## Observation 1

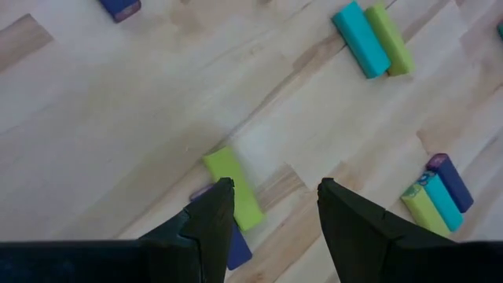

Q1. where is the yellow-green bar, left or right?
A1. right

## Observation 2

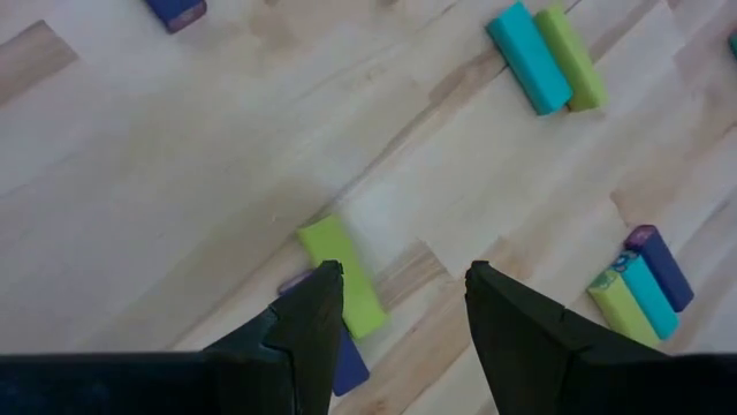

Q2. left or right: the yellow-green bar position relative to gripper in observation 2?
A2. right

